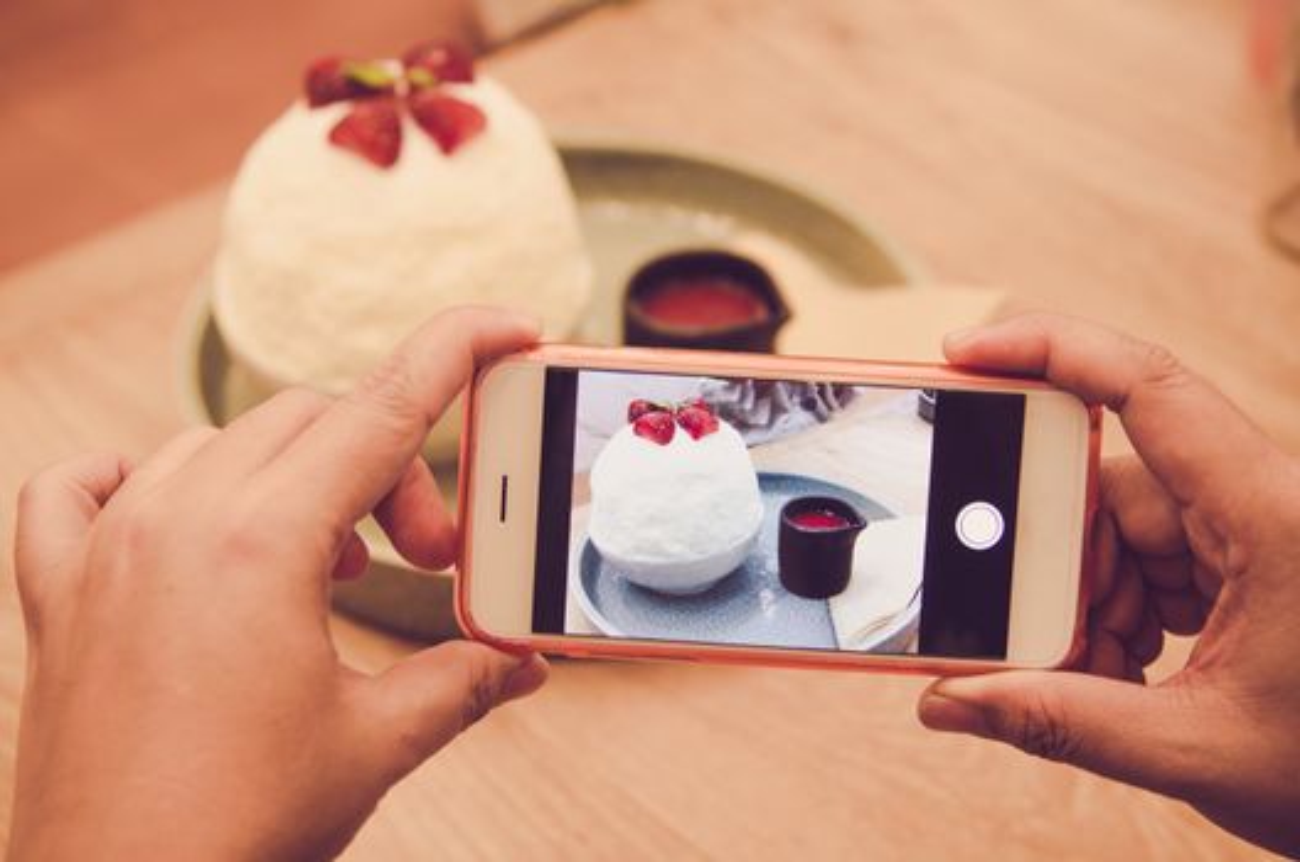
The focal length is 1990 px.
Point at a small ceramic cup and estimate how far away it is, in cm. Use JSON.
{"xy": [702, 304], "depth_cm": 66.4}
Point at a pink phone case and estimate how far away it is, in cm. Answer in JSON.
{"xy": [747, 370], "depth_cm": 47.9}
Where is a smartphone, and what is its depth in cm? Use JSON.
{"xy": [771, 513], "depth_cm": 48.9}
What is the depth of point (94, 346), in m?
0.675
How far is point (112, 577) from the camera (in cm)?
42.2
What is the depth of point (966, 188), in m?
0.729
